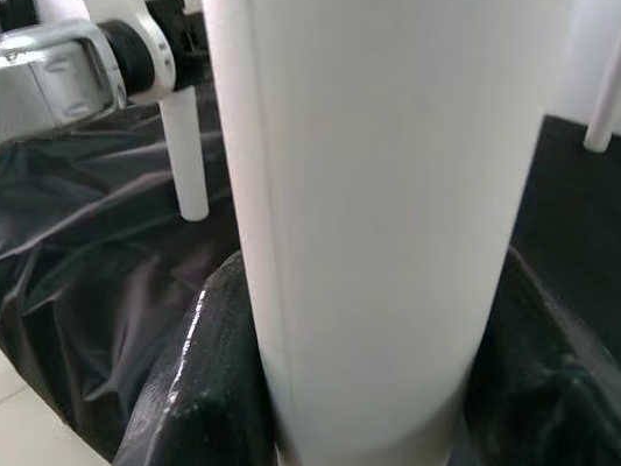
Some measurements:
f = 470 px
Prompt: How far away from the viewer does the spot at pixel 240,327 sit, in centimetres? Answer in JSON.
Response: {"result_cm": 6.3}

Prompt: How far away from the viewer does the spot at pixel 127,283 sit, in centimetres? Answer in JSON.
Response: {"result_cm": 33.7}

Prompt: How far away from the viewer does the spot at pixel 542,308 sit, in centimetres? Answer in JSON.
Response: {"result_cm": 6.2}

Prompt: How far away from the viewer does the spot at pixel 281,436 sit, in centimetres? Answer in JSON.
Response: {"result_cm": 7.1}

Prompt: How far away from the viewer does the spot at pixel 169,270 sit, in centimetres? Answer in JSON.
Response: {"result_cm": 35.3}

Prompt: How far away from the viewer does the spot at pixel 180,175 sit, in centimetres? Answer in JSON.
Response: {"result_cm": 39.9}

